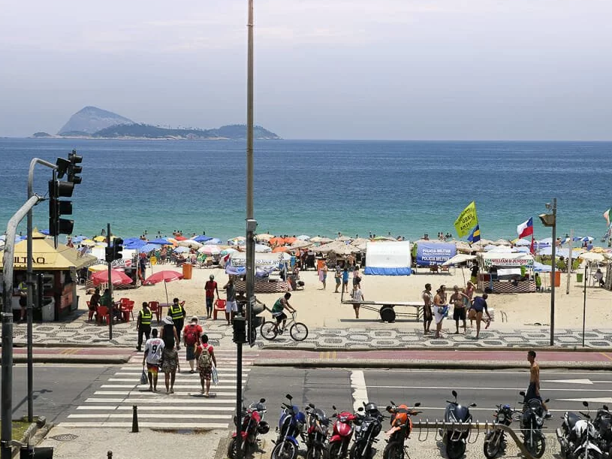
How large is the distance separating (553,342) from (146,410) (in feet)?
44.4

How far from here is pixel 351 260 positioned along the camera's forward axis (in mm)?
48660

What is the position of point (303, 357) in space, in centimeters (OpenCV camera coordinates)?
(-6, 363, 2485)

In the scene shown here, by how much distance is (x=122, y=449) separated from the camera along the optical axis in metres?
16.1

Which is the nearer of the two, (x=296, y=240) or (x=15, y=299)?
(x=15, y=299)

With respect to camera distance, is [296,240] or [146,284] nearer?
[146,284]

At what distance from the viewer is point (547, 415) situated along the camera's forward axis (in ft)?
53.7

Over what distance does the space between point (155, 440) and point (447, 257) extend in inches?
1222

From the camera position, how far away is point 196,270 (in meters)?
49.9

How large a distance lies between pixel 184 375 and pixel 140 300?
15.2 meters

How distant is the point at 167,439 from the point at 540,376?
10779mm

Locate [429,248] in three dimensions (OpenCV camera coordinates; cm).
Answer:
(660, 100, 4679)

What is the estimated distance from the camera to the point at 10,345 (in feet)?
43.6

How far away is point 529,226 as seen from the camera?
4376cm

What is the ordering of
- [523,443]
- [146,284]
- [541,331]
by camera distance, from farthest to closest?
[146,284] → [541,331] → [523,443]

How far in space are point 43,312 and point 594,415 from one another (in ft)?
63.7

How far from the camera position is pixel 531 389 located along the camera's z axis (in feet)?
57.5

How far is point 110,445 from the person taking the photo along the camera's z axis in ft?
53.8

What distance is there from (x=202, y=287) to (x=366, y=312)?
10.3m

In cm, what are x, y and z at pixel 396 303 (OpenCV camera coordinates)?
(327, 265, 3160)

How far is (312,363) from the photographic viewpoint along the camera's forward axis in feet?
78.7

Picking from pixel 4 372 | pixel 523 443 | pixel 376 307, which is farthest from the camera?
pixel 376 307

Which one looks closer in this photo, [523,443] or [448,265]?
[523,443]
